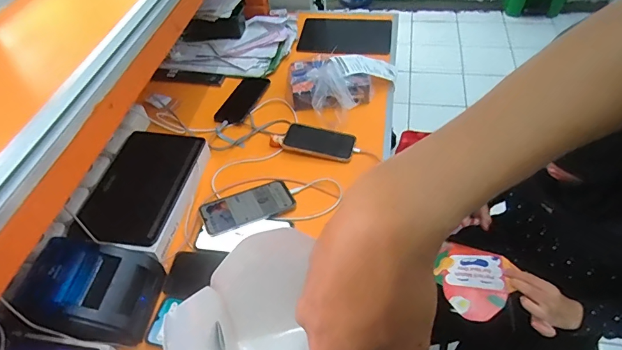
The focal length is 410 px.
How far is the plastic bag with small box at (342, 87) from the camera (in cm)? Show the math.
Opposite edges: (288, 84), (395, 79)
Actual size: about 25.4 cm
Apparent size = sqrt((395 - 288)^2 + (84 - 79)^2) = 107 px
Distance from the camera = focal length * actual size / apparent size = 410 * 25.4 / 107 = 97.3 cm
